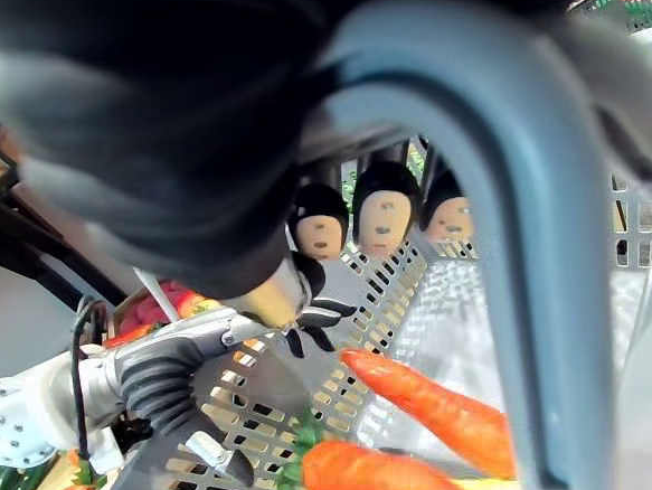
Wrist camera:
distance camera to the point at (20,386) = 22 centimeters.
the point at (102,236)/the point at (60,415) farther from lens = The point at (60,415).
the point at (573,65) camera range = 5 centimeters.
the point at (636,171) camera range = 7 centimeters.
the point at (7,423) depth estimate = 22 centimeters.
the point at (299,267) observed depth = 11 centimeters.
